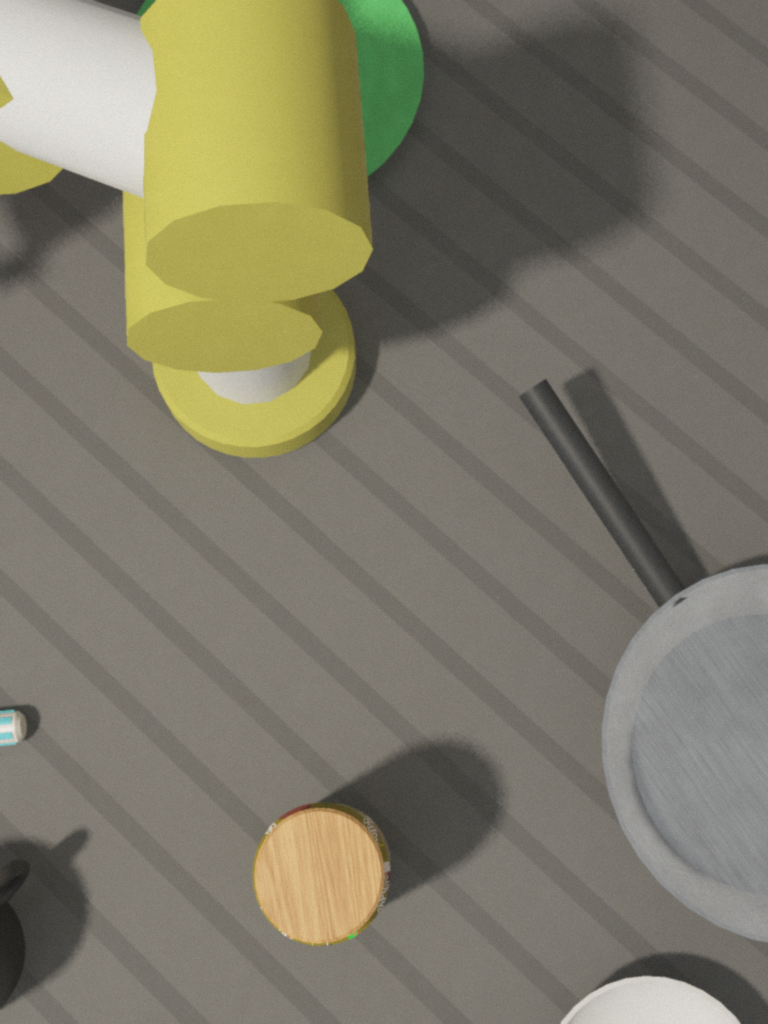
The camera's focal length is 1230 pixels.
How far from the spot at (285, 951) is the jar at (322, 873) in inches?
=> 6
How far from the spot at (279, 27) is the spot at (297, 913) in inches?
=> 18
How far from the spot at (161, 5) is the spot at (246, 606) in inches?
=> 16
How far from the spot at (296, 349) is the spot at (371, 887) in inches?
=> 12
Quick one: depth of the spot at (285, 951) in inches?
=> 32
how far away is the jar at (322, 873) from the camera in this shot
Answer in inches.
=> 27
